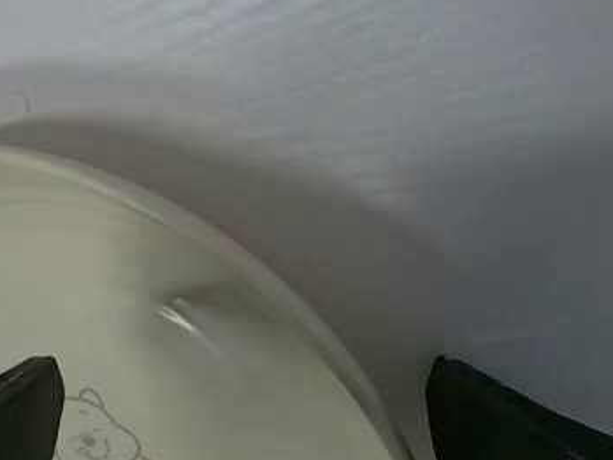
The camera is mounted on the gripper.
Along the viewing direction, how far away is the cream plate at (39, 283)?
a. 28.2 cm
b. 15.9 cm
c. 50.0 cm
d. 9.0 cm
b
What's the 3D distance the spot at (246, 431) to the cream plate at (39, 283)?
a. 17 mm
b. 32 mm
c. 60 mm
c
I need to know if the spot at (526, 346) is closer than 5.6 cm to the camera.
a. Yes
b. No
b
